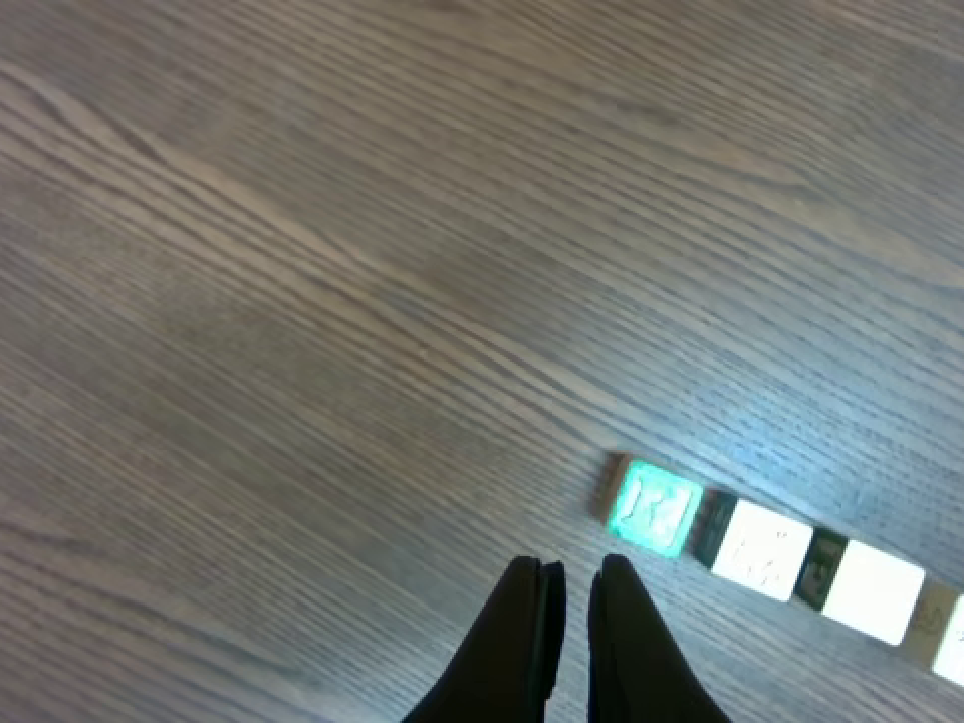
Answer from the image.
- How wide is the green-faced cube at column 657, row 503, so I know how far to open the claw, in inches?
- Around 1.1 inches
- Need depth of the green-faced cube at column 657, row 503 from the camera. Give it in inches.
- Around 9.6 inches
